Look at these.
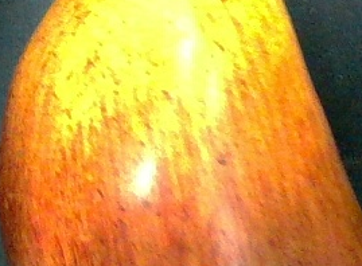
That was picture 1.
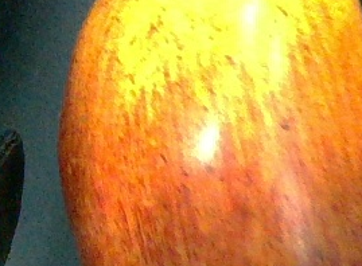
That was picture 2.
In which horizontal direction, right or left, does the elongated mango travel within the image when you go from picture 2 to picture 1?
left
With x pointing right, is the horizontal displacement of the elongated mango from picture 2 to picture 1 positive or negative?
negative
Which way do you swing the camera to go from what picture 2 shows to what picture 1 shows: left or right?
right
